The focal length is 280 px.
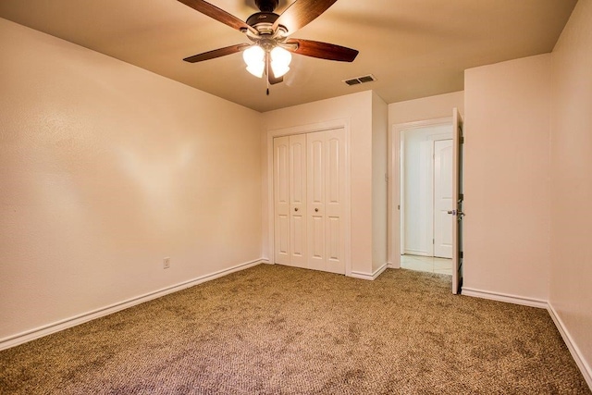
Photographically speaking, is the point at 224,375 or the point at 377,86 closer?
the point at 224,375

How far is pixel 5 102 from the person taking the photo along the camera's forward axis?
2.06 metres

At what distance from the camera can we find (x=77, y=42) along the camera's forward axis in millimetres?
2387

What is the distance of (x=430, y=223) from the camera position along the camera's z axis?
5.01 meters

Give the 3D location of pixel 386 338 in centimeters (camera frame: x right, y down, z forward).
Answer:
(68, 107, 214)

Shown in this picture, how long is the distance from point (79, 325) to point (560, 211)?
4.11 m

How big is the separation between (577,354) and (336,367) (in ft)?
5.05

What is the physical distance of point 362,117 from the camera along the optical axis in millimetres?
3604

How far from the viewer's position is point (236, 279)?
362 cm

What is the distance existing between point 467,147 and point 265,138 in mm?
2747

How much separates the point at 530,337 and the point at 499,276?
799mm

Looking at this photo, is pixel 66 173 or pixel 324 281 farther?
pixel 324 281

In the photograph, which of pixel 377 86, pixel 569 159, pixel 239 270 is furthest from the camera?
pixel 239 270

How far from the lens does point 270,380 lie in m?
1.66

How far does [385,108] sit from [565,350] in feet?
10.4

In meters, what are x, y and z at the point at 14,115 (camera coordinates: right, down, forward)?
(-2.10, -0.61, 2.10)

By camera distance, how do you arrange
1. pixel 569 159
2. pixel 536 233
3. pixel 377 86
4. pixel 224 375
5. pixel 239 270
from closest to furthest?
pixel 224 375 < pixel 569 159 < pixel 536 233 < pixel 377 86 < pixel 239 270

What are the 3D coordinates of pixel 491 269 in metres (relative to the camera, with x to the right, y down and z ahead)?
(1.99, 0.73, 2.87)

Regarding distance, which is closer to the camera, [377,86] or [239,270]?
[377,86]

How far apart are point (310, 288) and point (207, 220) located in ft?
5.05

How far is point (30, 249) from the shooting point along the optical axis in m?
2.17

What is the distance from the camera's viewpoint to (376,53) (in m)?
2.58

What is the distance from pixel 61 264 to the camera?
7.64 ft
